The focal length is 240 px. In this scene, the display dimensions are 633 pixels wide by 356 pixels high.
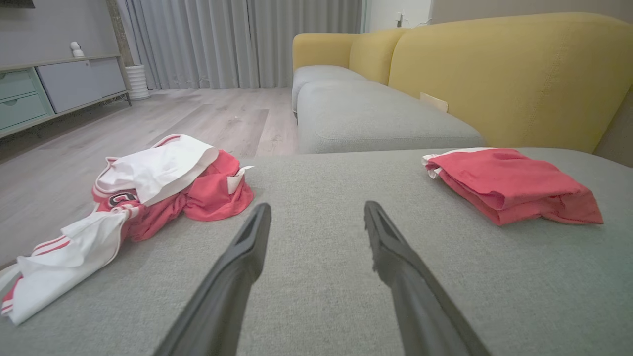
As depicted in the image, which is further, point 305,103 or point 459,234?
point 305,103

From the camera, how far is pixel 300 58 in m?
2.683

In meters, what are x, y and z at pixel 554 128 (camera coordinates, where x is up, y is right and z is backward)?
(0.167, 0.666, -0.646)

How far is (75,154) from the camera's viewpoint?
142.5 centimetres

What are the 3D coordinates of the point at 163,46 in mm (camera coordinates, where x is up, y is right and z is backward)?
(1946, -2084, -3205)

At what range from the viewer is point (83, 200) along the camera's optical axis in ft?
3.294

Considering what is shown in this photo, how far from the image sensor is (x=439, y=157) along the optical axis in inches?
14.17

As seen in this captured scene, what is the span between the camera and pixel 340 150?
27.58 inches

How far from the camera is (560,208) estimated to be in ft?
0.906

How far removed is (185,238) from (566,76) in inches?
35.99

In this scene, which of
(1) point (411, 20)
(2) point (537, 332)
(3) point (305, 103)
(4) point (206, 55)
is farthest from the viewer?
(4) point (206, 55)

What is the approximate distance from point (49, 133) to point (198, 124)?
1.140 meters

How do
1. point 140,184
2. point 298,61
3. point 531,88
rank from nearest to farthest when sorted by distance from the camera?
point 140,184 → point 531,88 → point 298,61

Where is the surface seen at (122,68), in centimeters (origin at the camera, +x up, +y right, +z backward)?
(122.9, -198.0, -238.0)

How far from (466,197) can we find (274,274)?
0.261 m

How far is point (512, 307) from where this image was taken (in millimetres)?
206

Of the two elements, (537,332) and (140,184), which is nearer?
(537,332)

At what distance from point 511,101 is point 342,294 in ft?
2.678

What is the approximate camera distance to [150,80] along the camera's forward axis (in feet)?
11.132

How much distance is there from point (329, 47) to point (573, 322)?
2.938 meters

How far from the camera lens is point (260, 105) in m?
2.556

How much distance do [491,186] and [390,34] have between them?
172.8 centimetres

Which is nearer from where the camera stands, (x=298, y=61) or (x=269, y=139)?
(x=269, y=139)
